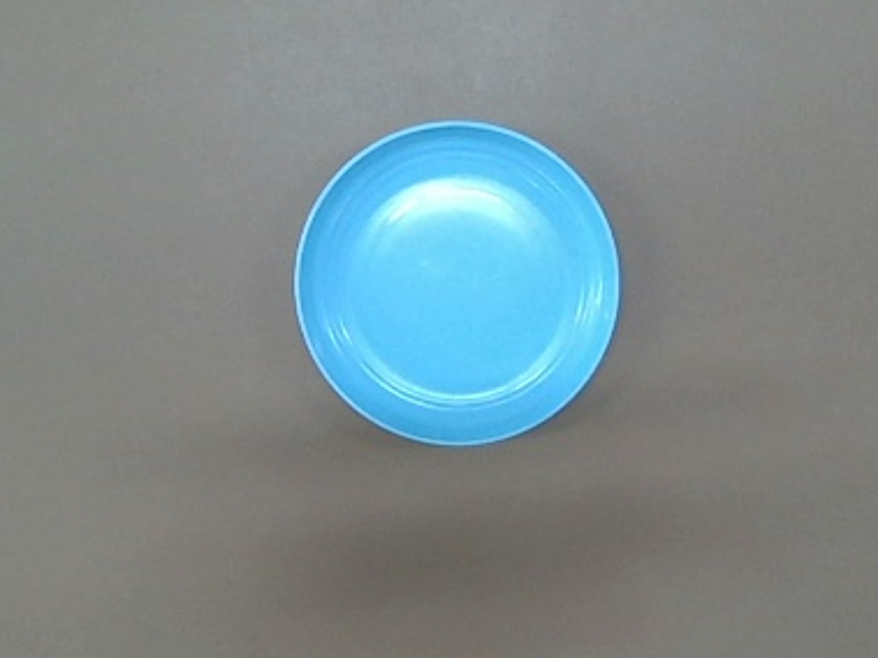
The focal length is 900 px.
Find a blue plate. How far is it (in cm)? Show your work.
Location: (455, 276)
Edges: (295, 283), (617, 283)
Size in the image = 617 - 295 = 322 px
Physical size ≈ 19.6 cm
Distance from the camera = focal length · physical size / size in the image = 900 · 19.6 / 322 = 54.8 cm
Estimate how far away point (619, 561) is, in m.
0.608
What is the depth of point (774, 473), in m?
0.596
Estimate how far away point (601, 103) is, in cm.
54.7
